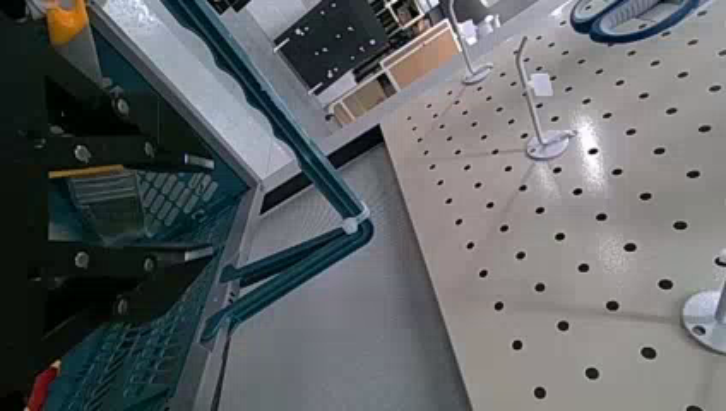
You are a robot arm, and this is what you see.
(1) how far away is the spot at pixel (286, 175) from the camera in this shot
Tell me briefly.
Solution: Somewhere near 23.4 inches.
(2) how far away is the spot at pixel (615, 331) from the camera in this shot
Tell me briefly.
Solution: Somewhere near 7.9 inches.
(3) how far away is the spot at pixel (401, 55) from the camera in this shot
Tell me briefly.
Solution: Somewhere near 179.0 inches.
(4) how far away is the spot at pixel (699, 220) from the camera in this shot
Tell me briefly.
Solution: Somewhere near 8.4 inches.
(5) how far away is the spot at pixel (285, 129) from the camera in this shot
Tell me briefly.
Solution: Somewhere near 6.8 inches.
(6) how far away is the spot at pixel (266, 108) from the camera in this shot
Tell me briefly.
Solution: Somewhere near 6.5 inches.
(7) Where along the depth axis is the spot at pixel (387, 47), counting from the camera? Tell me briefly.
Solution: I'd say 177.3 inches.
